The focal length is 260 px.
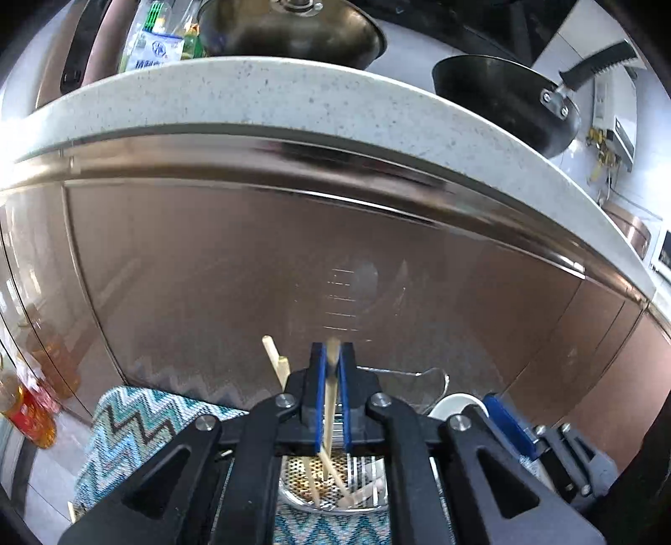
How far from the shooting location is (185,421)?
235mm

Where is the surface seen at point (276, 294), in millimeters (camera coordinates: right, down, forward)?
(-42, 10, 191)

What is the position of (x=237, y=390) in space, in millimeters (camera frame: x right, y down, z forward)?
(-108, 123, 261)

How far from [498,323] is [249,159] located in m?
0.27

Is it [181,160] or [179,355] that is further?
[179,355]

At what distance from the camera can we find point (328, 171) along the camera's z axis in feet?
0.47

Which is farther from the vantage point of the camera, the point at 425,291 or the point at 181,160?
the point at 425,291

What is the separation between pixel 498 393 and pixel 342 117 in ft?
1.40

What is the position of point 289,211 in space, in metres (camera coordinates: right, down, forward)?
(-0.027, -0.045, 0.157)

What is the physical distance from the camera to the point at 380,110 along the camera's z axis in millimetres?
120

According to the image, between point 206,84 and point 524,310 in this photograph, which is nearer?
point 206,84

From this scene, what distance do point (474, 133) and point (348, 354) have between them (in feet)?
0.50

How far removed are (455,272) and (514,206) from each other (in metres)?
0.07

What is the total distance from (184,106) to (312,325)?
188 mm

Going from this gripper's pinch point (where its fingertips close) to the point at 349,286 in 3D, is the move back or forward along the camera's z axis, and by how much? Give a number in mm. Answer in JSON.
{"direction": "forward", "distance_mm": 59}

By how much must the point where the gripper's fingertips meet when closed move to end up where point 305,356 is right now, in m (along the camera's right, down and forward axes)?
(-0.025, 0.034, 0.100)

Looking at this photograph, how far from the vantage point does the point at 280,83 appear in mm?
108

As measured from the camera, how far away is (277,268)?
0.18 meters

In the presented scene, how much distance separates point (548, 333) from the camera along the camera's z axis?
0.25m

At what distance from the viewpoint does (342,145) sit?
0.13 metres

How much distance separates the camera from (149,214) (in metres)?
0.15

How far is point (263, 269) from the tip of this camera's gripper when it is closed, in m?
0.08

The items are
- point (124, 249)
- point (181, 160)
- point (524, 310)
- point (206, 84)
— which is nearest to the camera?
point (206, 84)

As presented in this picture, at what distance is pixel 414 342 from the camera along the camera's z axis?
0.752 ft

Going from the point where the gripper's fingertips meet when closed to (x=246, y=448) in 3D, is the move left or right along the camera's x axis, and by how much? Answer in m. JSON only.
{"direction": "left", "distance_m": 0.022}

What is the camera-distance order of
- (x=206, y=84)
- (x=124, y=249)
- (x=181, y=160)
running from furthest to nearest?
(x=124, y=249) → (x=181, y=160) → (x=206, y=84)

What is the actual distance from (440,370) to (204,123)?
1.021 feet
